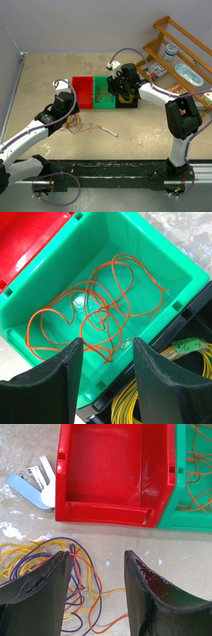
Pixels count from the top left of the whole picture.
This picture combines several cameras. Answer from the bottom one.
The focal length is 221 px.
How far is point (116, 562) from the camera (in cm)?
28.4
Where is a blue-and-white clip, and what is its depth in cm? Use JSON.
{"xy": [33, 488], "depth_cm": 25.1}
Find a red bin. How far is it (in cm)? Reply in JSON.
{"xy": [108, 455], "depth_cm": 30.1}
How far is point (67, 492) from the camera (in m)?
0.281
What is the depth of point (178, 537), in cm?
30.6
